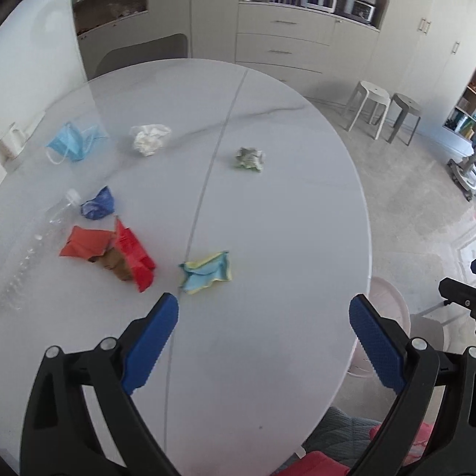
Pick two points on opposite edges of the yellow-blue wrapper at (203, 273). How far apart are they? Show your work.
Physical span ≈ 5.4 cm
Edges: (183, 279), (230, 266)
Apparent span = √((230 - 183)² + (279 - 266)²) = 49 px
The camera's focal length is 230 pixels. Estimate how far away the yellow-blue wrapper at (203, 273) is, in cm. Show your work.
Depth = focal length · physical span / apparent span = 230 · 5.4 / 49 = 25.3 cm
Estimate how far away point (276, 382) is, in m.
0.207
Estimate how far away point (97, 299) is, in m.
0.222
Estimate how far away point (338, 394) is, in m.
0.808
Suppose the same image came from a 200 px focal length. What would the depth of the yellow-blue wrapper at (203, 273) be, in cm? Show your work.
Depth = focal length · physical span / apparent span = 200 · 5.4 / 49 = 22.0 cm
